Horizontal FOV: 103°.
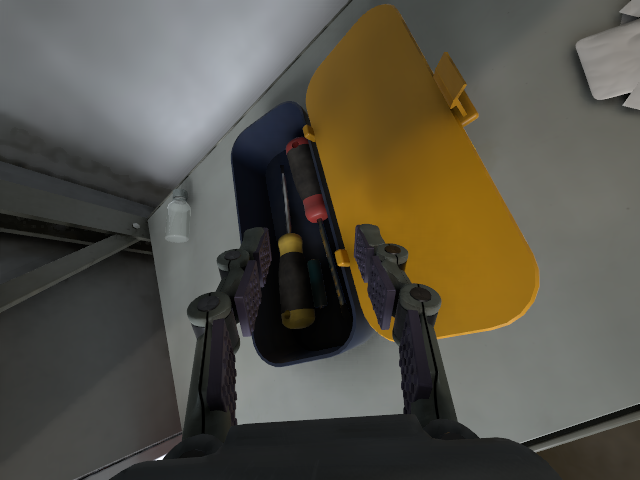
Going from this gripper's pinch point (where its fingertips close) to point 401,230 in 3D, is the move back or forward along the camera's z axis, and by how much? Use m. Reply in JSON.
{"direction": "forward", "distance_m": 0.033}

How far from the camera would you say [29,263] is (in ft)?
1.185

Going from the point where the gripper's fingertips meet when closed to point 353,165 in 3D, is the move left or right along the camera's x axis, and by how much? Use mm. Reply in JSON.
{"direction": "right", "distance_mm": 31}

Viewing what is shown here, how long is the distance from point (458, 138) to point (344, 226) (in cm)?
9.7

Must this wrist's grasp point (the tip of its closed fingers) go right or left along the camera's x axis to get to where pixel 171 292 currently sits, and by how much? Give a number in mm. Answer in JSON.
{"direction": "left", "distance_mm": 235}

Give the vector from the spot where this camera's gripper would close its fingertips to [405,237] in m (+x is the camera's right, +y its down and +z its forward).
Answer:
(0.061, -0.011, 0.030)

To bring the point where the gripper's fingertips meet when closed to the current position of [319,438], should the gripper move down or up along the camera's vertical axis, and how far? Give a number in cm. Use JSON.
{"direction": "down", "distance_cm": 2.7}

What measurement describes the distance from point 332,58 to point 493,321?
0.827 feet

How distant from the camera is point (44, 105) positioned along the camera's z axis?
39.5 cm

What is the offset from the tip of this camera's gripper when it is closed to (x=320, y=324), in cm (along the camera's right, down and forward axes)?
(0.4, 7.8, 12.5)

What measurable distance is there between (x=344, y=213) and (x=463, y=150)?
0.304 feet

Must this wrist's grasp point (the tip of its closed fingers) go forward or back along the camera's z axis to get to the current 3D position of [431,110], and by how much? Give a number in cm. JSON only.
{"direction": "forward", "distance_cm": 2.7}

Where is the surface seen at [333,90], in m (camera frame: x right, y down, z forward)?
(0.012, -0.138, 0.234)

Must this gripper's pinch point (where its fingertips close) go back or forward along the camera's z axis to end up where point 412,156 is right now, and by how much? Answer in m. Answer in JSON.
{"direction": "forward", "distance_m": 0.033}

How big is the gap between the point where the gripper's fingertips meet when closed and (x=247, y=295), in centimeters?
4.9

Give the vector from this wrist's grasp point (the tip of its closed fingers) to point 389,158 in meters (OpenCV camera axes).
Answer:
(0.054, -0.069, 0.046)

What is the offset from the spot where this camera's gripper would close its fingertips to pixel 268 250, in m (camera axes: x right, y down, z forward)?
(-0.026, -0.004, 0.006)

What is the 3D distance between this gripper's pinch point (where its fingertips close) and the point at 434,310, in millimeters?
68

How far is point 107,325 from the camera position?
15.39 inches

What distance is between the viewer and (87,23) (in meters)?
0.346
